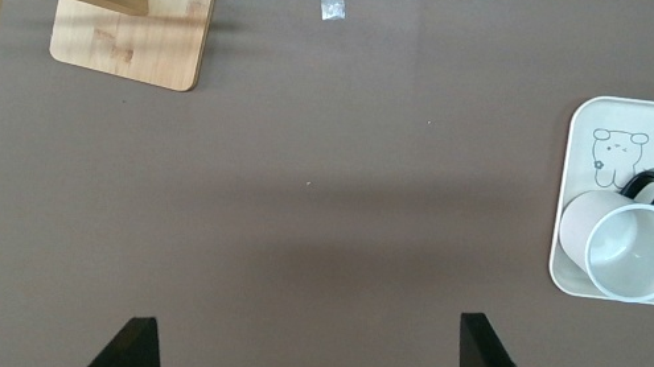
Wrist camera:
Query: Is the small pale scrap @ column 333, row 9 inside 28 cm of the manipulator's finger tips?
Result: No
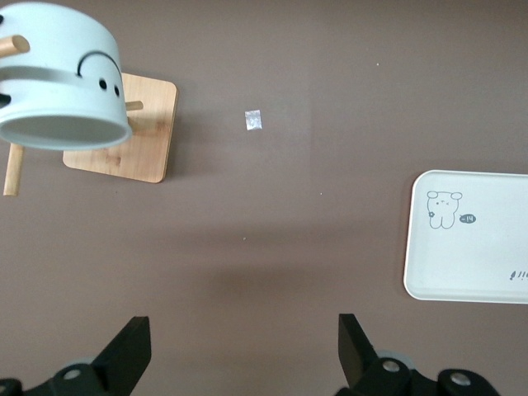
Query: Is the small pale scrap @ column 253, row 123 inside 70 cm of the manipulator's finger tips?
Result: Yes
